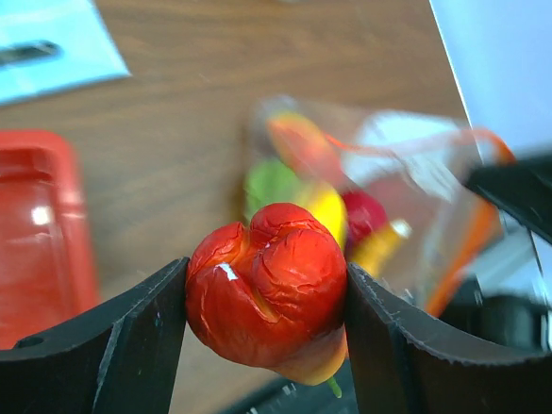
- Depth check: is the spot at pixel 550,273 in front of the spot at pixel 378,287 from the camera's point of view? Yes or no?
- No.
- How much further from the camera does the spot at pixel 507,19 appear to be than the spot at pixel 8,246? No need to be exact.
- 30 centimetres.
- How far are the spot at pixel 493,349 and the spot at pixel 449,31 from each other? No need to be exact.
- 77 centimetres.
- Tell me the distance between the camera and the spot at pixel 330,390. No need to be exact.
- 42 centimetres.
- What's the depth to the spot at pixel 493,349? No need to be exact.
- 6 centimetres.
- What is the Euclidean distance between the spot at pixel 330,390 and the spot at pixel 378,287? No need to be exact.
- 37 centimetres.
